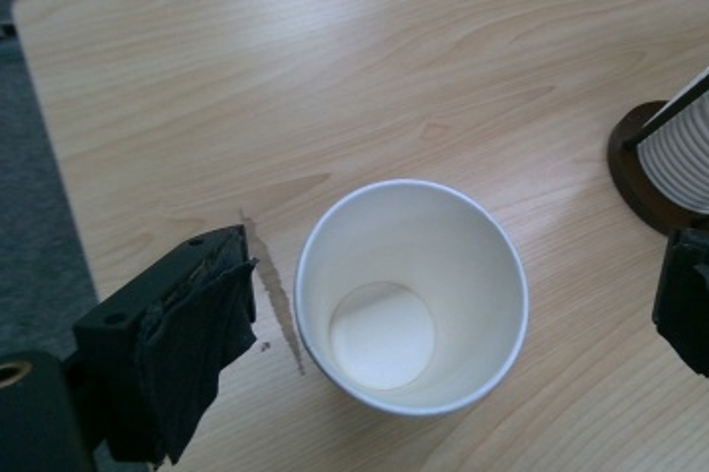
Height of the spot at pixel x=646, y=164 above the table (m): 0.017
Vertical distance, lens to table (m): 0.217
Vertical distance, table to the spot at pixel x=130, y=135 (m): 0.000
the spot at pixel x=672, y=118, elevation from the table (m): 0.048
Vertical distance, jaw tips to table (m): 0.114
